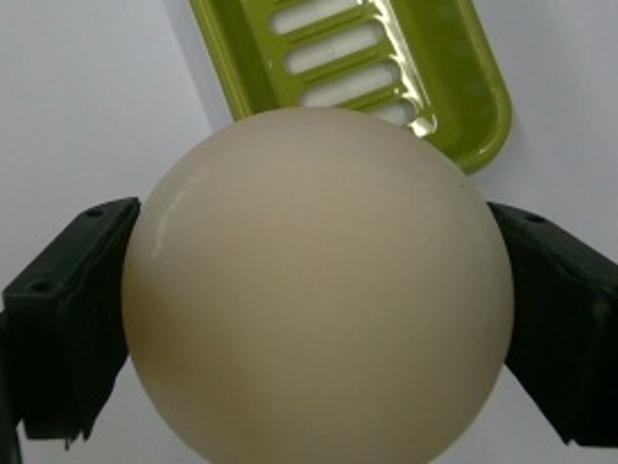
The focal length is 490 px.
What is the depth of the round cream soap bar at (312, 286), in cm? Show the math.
Actual size ≈ 6.3 cm
Opposite edges: (125, 286), (510, 286)
Apparent size = 510 − 125 = 385 px
Distance from the camera = focal length × actual size ÷ apparent size = 490 × 6.3 ÷ 385 = 8.0 cm
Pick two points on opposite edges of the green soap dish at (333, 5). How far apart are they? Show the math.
Actual size ≈ 9.9 cm
Opposite edges: (207, 46), (487, 46)
Apparent size = 487 − 207 = 280 px
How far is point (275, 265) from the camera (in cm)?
7.5
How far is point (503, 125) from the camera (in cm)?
17.0
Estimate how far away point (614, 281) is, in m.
0.068
